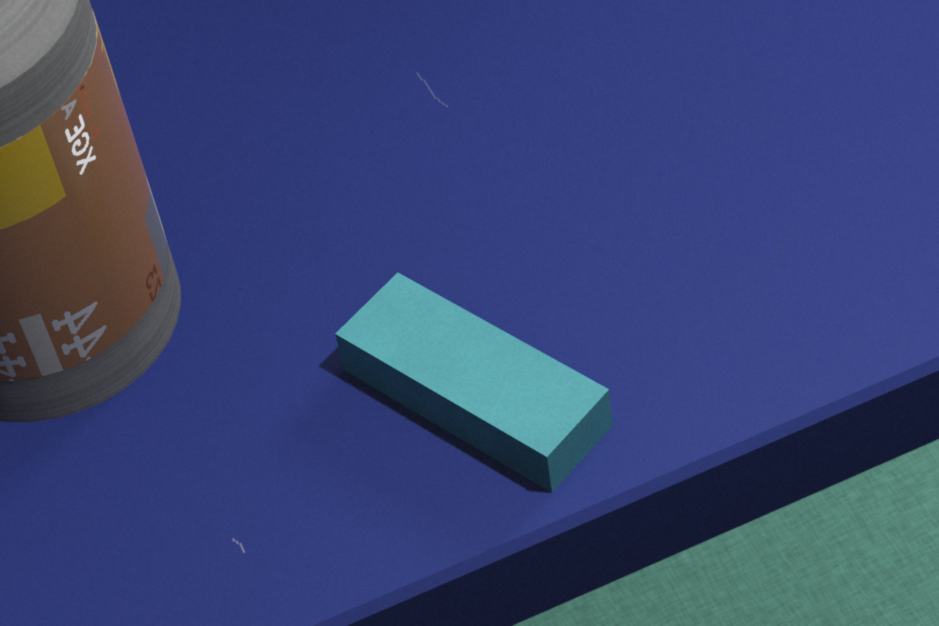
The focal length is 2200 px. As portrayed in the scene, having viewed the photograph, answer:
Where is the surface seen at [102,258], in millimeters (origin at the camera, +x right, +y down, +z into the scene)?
(-78, -12, 468)

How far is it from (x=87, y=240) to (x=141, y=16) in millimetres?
131

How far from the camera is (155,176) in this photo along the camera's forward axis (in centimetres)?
53.8

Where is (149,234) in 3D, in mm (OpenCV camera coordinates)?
(-71, -17, 484)

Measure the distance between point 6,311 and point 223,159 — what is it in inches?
3.63

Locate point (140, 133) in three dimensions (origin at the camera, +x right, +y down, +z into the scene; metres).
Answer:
(-0.082, -0.045, 0.548)

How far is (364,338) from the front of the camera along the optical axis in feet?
1.577

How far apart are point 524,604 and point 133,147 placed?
5.10 inches

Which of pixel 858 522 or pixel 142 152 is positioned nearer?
pixel 142 152

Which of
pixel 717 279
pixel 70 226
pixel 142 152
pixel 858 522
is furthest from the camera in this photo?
pixel 858 522

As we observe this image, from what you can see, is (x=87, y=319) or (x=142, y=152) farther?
(x=142, y=152)

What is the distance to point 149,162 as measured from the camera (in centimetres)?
54.2

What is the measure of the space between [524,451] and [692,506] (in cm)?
4.1

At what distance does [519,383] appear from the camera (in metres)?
0.468

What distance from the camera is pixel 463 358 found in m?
0.474

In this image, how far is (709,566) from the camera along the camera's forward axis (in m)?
1.447

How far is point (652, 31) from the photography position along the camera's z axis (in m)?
0.552

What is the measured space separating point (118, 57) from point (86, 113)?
125mm

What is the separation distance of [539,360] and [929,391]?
0.283 ft

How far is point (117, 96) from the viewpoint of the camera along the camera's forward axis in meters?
0.464

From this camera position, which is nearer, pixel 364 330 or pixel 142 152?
pixel 364 330

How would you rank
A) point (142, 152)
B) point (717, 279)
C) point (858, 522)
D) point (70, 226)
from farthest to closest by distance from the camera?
point (858, 522)
point (142, 152)
point (717, 279)
point (70, 226)

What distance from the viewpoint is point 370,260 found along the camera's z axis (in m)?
0.513
